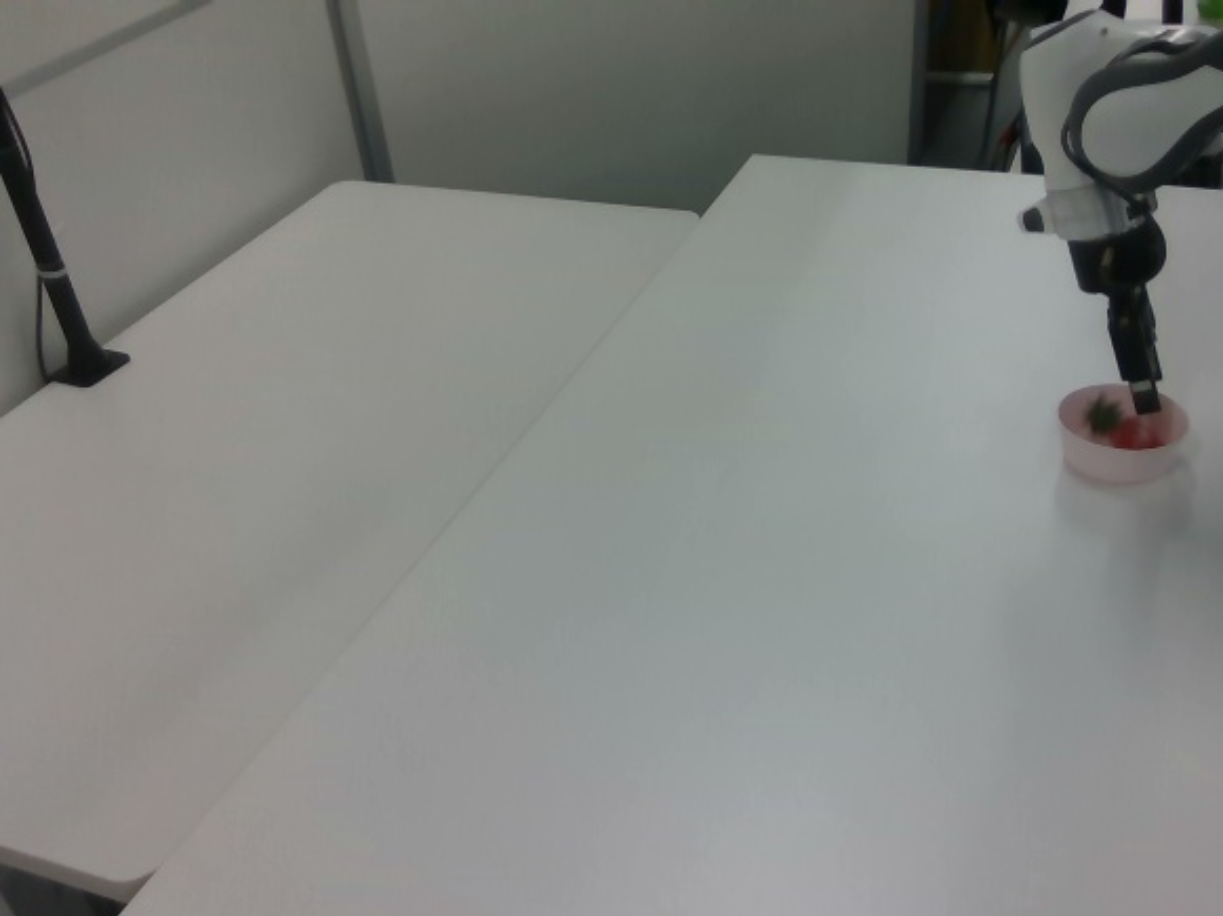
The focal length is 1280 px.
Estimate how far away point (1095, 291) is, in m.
1.155
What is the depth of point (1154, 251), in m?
1.137
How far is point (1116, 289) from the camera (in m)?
1.141
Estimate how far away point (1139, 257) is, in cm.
112.9
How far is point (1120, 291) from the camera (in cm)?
114.1
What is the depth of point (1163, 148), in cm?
96.5
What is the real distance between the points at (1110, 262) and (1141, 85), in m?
0.205
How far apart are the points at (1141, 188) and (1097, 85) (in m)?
0.088
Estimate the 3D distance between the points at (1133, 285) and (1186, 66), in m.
0.238
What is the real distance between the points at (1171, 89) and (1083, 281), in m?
0.240
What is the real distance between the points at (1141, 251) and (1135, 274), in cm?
2.0
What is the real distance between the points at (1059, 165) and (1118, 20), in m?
0.123
